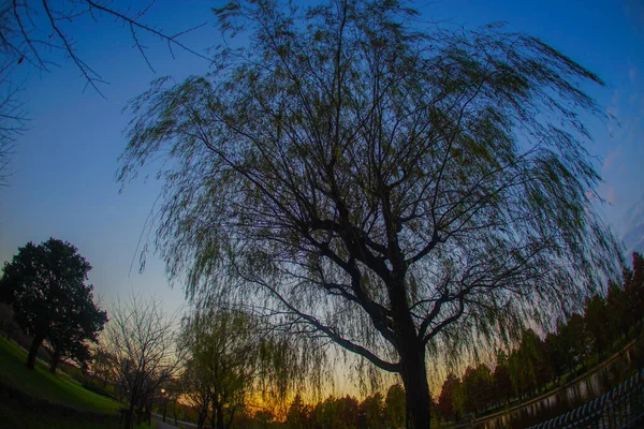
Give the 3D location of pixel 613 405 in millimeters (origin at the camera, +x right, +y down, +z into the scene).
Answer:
(6230, 4096, 6953)

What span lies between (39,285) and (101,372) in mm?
11769

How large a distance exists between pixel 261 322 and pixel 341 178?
243 cm

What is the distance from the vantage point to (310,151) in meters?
4.16

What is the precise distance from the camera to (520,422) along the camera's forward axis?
59.2 feet

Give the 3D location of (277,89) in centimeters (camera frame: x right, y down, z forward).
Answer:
(-58, -161, 420)

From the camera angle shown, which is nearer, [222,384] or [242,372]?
[242,372]

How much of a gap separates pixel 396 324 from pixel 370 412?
254 centimetres

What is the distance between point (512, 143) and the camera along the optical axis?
12.7ft

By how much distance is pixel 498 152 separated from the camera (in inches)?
151

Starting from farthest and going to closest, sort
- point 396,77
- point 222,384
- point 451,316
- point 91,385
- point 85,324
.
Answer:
point 91,385
point 85,324
point 222,384
point 451,316
point 396,77

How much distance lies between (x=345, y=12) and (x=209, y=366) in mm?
5267

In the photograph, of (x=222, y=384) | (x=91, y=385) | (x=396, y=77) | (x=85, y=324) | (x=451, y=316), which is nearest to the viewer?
(x=396, y=77)

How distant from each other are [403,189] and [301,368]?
2.92m

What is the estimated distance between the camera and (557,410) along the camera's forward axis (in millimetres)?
16562

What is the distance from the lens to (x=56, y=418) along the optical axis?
1320 cm

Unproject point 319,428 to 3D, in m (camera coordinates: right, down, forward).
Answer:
(-0.08, 6.00, 9.11)

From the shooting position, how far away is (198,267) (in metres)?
4.43

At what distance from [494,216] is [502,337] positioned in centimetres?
177

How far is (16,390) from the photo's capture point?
12.8 m

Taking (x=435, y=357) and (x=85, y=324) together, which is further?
(x=85, y=324)

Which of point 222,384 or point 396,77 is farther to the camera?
point 222,384

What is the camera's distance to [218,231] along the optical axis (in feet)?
14.9
